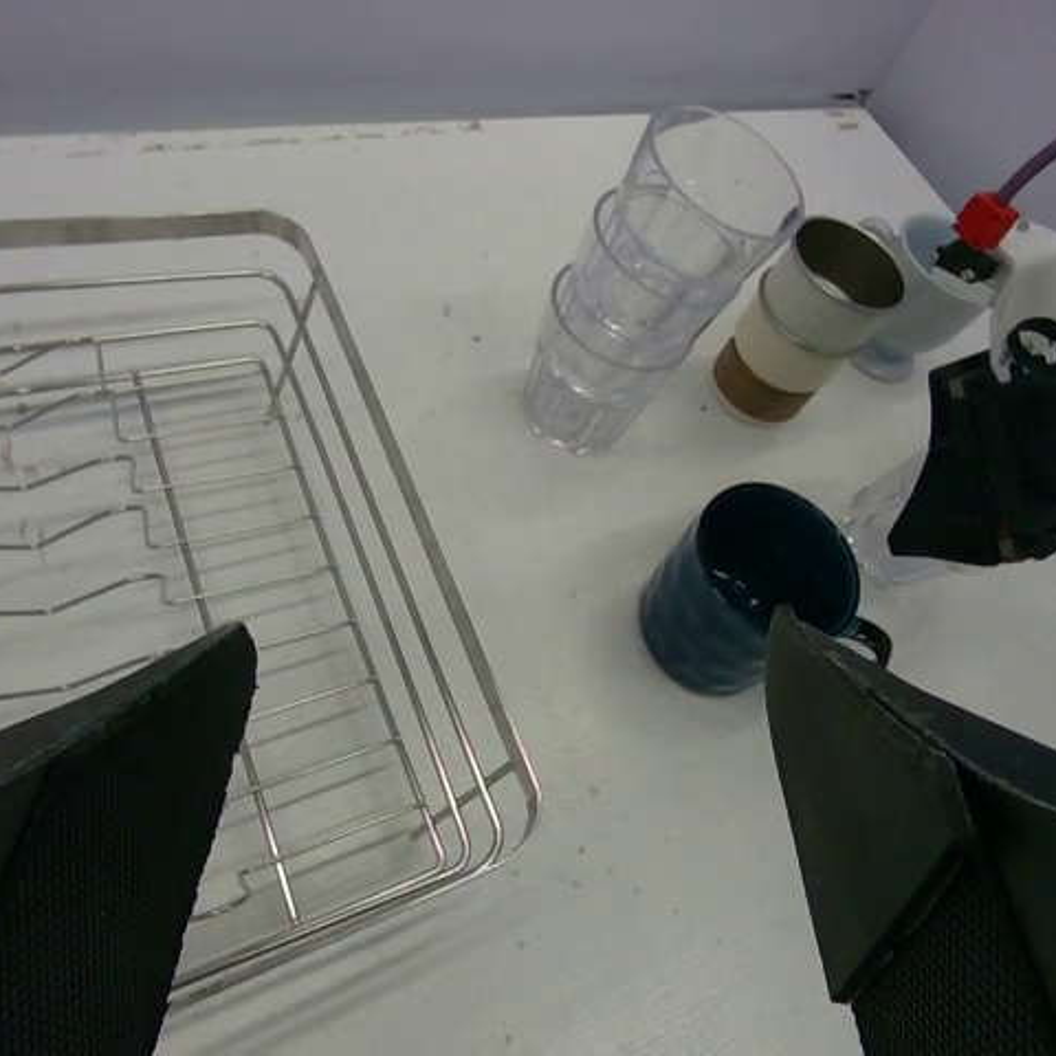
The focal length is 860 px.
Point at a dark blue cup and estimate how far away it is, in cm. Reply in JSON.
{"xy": [764, 551], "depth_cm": 46.7}
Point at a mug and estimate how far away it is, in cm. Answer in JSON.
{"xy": [940, 306], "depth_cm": 57.4}
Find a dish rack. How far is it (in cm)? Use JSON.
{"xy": [117, 445], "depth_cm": 43.2}
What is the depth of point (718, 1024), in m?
0.381
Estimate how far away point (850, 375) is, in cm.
63.6
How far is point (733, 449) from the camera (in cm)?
56.1
